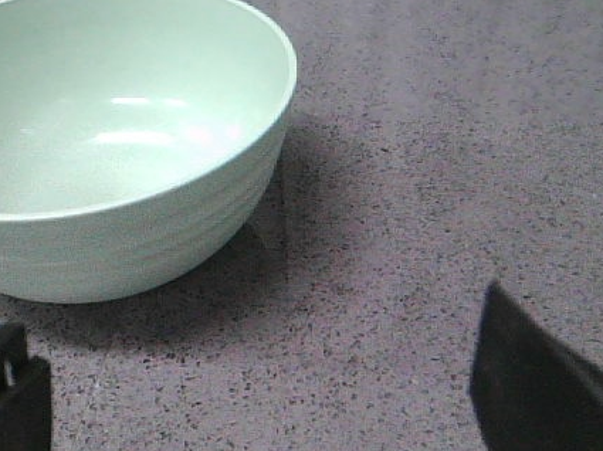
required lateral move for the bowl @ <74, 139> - Left.
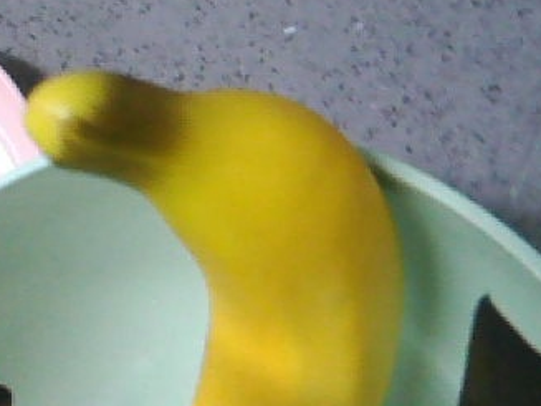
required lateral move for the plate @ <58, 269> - Left.
